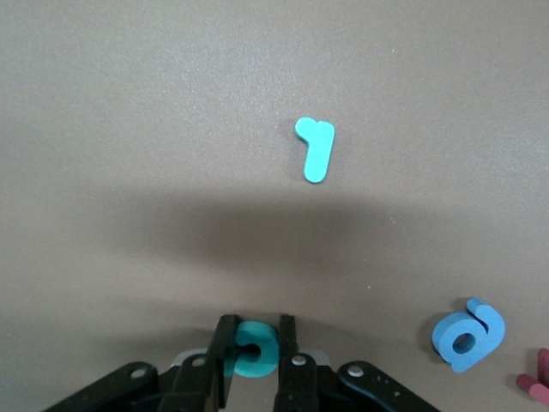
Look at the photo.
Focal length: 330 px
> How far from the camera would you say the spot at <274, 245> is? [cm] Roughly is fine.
15 centimeters
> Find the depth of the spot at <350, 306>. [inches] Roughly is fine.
6 inches
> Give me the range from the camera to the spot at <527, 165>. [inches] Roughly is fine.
6 inches
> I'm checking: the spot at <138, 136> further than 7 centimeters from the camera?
yes
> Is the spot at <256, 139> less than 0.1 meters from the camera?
no
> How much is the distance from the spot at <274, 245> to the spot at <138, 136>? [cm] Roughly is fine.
8 centimeters
